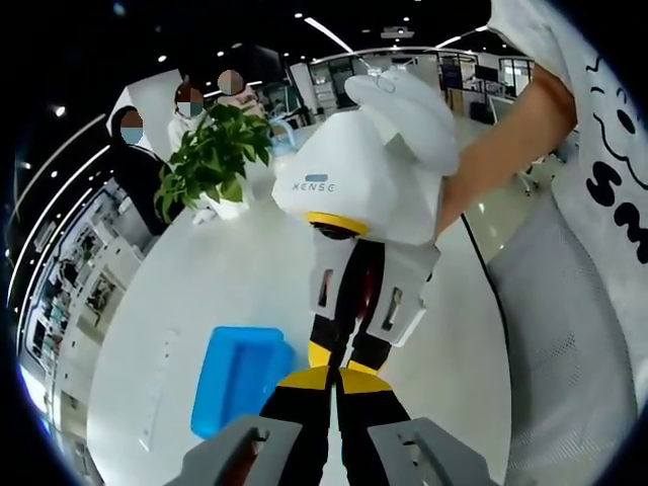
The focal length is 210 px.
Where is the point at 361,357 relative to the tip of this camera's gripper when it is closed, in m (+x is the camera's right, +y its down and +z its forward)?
(0.018, 0.015, 0.031)

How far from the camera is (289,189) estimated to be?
94 mm

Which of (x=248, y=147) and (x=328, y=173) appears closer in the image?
(x=328, y=173)

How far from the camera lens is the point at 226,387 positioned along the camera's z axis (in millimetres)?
255

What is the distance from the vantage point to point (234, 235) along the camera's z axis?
535mm

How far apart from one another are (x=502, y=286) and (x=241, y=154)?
2.120 ft

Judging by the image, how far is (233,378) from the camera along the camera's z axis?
0.884 ft

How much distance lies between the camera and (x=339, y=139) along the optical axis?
0.086 metres

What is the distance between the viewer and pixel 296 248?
431 millimetres

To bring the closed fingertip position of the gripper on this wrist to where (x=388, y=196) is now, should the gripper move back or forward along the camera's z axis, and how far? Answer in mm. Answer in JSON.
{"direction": "back", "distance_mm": 29}

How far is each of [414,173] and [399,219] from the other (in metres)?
0.024

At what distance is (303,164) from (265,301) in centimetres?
31.4

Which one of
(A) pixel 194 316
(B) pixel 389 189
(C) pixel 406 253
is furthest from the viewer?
(A) pixel 194 316

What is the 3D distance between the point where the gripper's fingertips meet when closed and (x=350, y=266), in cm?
6.9

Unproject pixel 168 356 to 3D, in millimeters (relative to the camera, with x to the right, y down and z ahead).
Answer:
(-356, 211, 323)

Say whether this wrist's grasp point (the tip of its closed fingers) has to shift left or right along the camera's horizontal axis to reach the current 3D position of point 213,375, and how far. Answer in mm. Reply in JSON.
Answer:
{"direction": "left", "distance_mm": 180}

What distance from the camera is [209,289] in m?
0.423

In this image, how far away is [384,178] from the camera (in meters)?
0.084

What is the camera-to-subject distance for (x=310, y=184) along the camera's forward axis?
0.295 ft

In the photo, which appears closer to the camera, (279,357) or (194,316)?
(279,357)

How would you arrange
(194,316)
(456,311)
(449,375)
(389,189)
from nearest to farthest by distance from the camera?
(389,189)
(449,375)
(456,311)
(194,316)

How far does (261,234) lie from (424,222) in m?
0.461

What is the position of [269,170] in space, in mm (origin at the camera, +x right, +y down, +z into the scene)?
(-257, -357, 783)

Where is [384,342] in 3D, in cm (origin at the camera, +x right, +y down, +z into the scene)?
(3.6, 5.9, 14.1)

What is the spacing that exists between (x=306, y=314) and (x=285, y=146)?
20.99 inches
